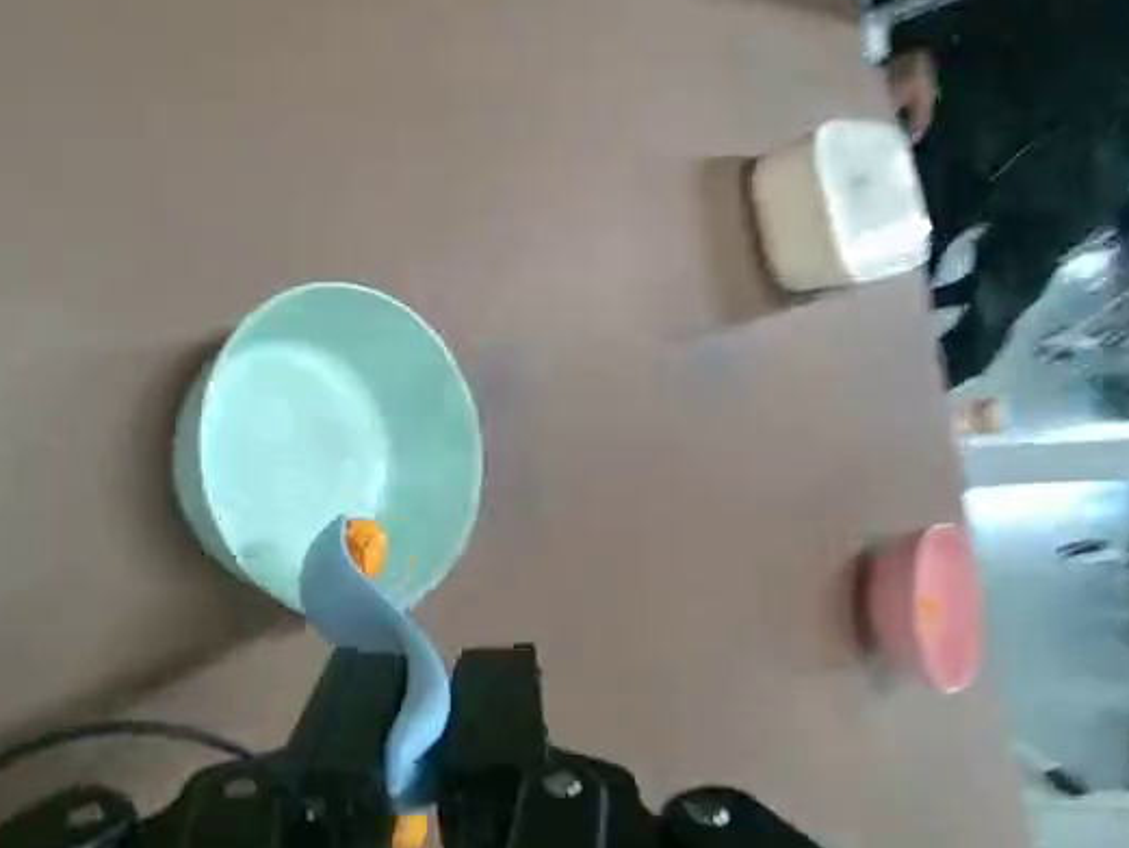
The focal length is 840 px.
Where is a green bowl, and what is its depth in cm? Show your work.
Position in the image: (332, 410)
Edge pixels: (260, 584), (417, 314)
Size in pixels = sqrt((417 - 260)^2 + (584 - 314)^2) = 312 px
True size: about 11.7 cm
Depth = focal length * true size / size in pixels = 840 * 11.7 / 312 = 31.5 cm
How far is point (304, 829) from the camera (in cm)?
10.5
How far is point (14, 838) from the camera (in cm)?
8.9
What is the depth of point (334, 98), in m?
0.367
